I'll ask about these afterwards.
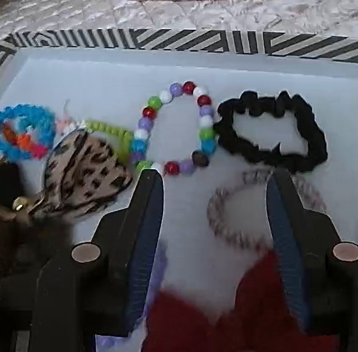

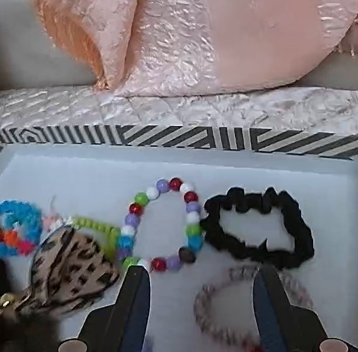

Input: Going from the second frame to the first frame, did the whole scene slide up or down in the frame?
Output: Up.
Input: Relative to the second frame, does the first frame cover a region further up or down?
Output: Down.
